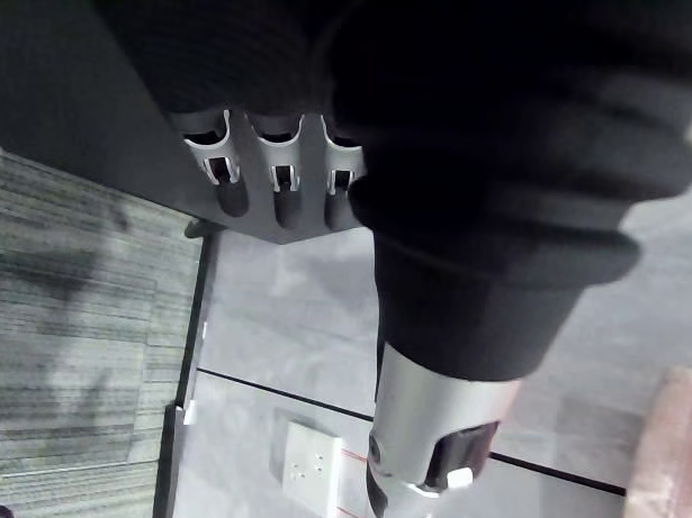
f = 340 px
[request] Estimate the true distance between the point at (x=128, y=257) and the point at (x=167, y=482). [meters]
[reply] 0.43
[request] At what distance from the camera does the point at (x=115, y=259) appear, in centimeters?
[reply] 60
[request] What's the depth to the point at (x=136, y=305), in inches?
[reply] 24
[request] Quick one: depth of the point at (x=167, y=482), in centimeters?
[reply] 63
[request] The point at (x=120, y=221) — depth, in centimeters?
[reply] 61
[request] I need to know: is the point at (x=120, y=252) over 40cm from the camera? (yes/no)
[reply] Yes.
